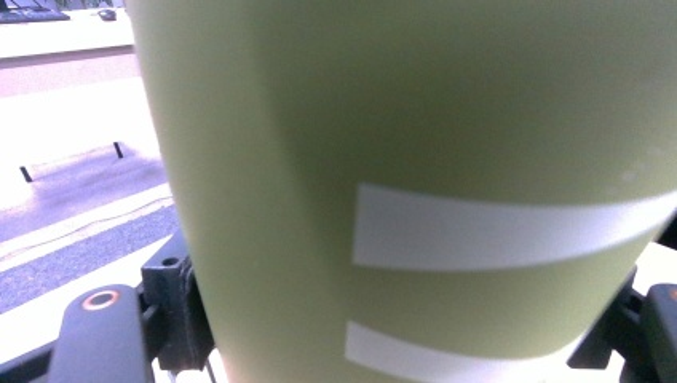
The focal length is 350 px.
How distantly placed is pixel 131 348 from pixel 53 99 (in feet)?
5.124

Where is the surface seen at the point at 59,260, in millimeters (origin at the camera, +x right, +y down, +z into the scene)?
(-1040, 258, 1282)

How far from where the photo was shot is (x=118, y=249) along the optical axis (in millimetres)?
1337

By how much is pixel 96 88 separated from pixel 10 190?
864 millimetres

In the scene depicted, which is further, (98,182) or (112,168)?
(112,168)

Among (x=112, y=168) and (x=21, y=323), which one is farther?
(x=112, y=168)

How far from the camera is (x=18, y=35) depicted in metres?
1.096

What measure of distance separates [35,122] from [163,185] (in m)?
0.603

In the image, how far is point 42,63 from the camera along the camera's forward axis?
116.1cm

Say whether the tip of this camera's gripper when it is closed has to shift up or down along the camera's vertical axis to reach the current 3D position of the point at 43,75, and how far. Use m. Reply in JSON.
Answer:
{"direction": "up", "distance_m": 0.405}

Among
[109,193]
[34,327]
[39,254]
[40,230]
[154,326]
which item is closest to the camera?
[154,326]

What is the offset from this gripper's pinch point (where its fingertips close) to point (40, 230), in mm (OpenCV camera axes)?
(-1256, 155, 1324)

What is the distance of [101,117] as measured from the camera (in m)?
1.349

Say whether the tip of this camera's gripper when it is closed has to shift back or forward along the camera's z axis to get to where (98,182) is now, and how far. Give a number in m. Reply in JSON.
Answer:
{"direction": "forward", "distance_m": 1.644}

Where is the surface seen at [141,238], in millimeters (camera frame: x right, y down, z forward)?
(-802, 190, 1401)

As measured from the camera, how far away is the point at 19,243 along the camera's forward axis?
137.2 cm

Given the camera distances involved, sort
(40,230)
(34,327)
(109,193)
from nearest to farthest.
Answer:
(34,327) → (40,230) → (109,193)

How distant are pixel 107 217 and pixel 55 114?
0.485 metres

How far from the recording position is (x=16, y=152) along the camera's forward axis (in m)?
1.211

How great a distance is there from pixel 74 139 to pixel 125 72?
0.322 metres

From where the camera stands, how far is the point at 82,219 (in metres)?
1.511

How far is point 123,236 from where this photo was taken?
55.31 inches

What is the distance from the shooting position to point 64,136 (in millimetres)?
1290

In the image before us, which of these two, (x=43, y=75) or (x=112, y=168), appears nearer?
(x=43, y=75)

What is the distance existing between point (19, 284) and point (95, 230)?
1.010ft

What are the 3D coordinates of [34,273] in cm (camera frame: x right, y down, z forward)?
(-108.8, 29.3, 123.0)

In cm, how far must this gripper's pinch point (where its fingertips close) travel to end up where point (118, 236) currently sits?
158.7
